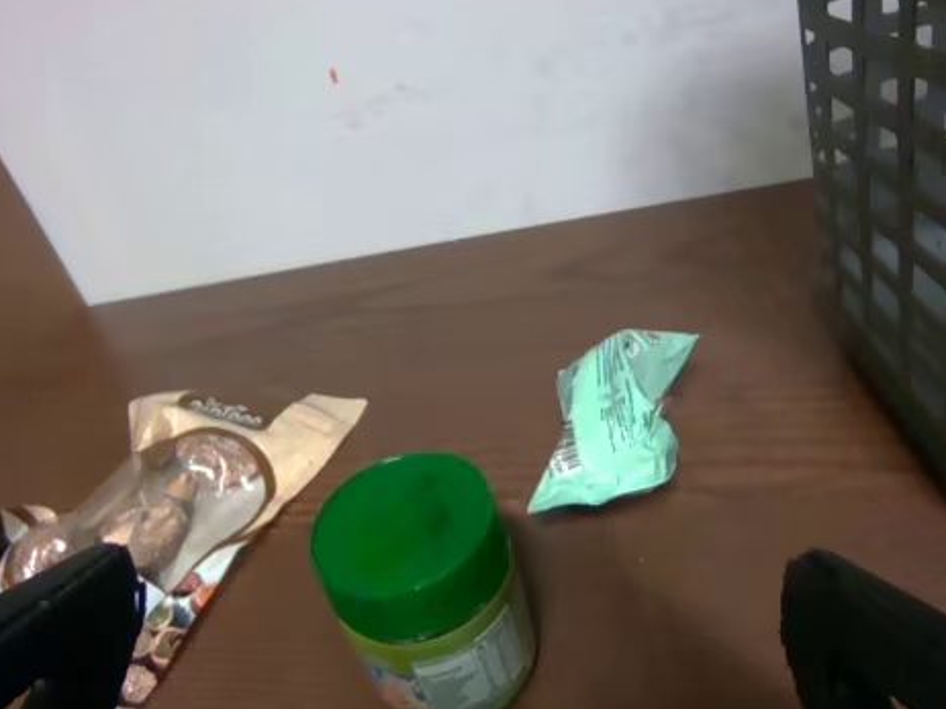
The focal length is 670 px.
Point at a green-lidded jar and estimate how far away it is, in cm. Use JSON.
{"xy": [415, 562], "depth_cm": 21.2}
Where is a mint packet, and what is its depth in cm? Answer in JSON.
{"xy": [613, 456], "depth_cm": 29.2}
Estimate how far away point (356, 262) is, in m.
0.653
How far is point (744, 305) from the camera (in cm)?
43.3
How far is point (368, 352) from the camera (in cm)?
50.1
